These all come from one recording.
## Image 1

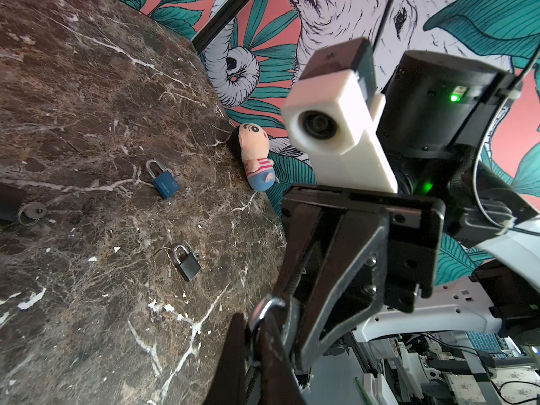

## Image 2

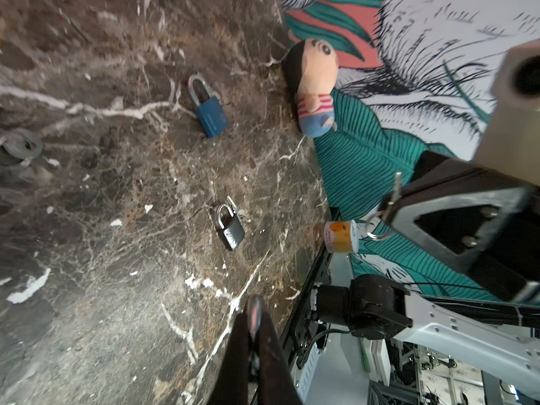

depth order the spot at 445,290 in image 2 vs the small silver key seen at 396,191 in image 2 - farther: The spot at 445,290 in image 2
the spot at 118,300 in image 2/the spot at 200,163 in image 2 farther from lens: The spot at 200,163 in image 2
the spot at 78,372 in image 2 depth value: 14.1 cm
